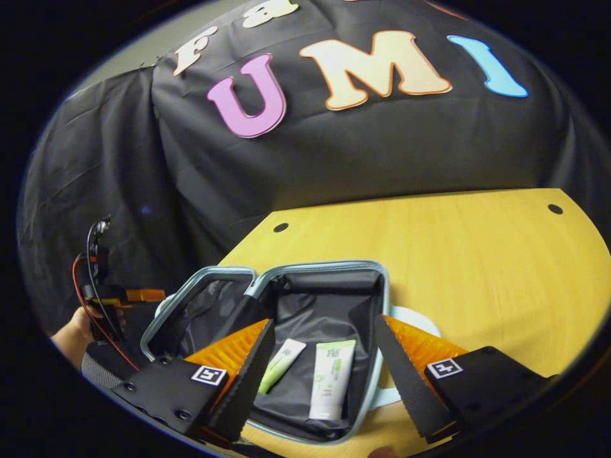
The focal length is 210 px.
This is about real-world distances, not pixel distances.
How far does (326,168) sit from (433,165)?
326 mm

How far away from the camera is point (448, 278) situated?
291 mm

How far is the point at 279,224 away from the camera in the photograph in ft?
2.39

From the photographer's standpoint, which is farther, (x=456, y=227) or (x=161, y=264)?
(x=161, y=264)

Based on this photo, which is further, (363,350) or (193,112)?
(193,112)

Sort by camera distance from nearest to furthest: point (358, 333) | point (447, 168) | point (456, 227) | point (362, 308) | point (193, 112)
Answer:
point (358, 333), point (362, 308), point (456, 227), point (447, 168), point (193, 112)

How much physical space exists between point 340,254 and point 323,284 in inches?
5.71

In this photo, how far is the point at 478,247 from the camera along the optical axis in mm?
313

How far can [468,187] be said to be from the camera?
46.3cm

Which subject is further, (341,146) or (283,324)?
(341,146)

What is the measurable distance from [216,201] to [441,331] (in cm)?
91.2

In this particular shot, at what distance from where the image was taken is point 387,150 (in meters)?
0.51

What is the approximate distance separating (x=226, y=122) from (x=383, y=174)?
580mm

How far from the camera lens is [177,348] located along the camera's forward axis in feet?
0.99

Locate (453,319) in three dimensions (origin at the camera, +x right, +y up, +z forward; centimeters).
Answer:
(22.5, -15.9, 22.2)

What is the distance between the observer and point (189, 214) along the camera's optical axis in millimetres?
891

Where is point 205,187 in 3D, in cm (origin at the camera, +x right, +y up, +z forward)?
(-44.0, 20.5, 80.5)

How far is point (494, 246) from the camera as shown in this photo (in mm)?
291

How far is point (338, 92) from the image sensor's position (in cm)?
44.7

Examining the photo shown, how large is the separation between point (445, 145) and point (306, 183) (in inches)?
18.01

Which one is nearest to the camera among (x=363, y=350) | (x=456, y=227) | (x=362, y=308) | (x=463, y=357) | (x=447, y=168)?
(x=463, y=357)

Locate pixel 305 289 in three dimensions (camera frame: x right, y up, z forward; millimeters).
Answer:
(-2, -130, 374)

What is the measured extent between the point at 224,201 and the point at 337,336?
2.450ft
